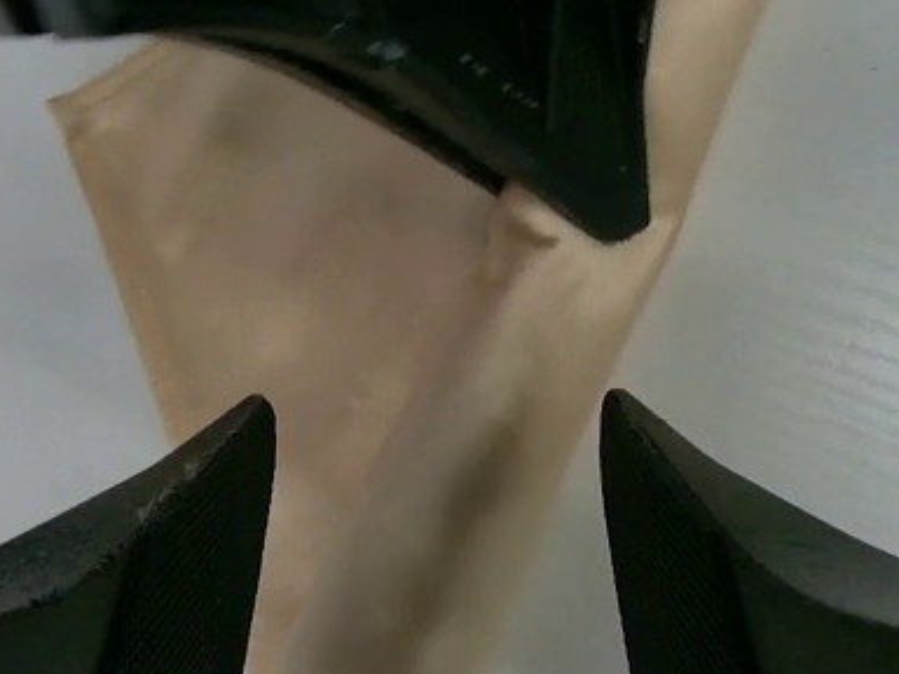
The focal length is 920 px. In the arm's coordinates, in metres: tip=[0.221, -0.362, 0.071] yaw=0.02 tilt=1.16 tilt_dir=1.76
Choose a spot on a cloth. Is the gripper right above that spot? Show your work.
Cloth: pixel (429, 464)
Spot straight below the gripper: (489, 433)
Error right in the image ≈ -0.012 m
Error up in the image ≈ -0.006 m
Image right, in the arm's axes = (cos(yaw), sin(yaw)) = (cos(0.02), sin(0.02)) = (1.000, 0.020)
Image up, in the arm's axes = (-sin(yaw), cos(yaw)) = (-0.020, 1.000)
Move = error right × image right + error up × image up = -0.012 × (1.000, 0.020) + (-0.006) × (-0.020, 1.000) = (-0.012, -0.006) m
New position = tip + move = (0.221, -0.362) + (-0.012, -0.006) = (0.209, -0.368) m
Distance to move = √((-0.012)² + (-0.006)²) = 0.013 m
Lined up (within 0.02 m)? 0.013 < 0.02, so yes
